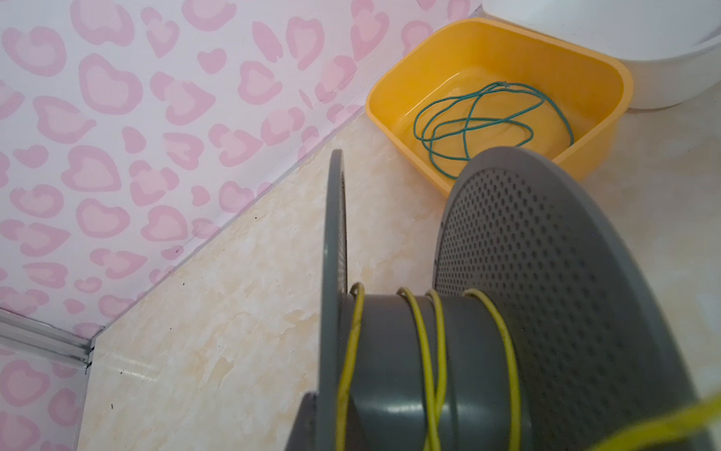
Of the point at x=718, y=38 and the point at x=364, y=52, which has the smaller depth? the point at x=718, y=38
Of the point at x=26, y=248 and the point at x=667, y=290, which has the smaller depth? the point at x=667, y=290
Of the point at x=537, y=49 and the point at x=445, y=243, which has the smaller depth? the point at x=445, y=243
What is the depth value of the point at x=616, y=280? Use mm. approx. 78 millimeters
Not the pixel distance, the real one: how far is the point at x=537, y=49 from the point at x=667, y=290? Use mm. approx. 225 millimeters
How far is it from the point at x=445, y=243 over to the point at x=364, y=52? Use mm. approx. 431 millimeters
